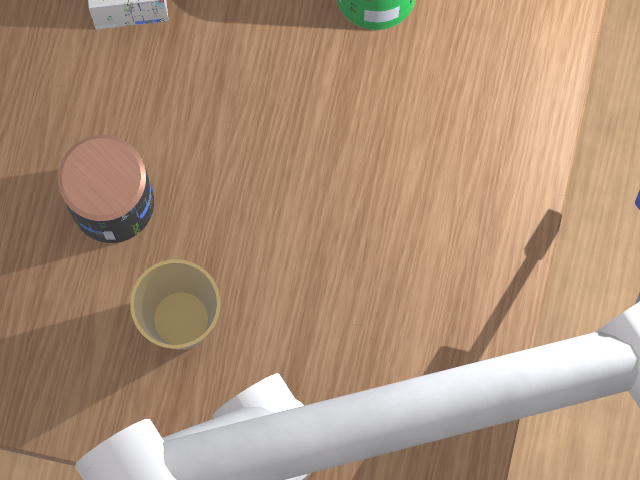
depth to the cup located at <175, 304> (metres):
2.06
distance from the cup located at <175, 304> to the can located at <106, 188> (metres):
0.14
d(the spot at pixel <401, 14>, the spot at pixel <270, 168>) (metres):
0.18
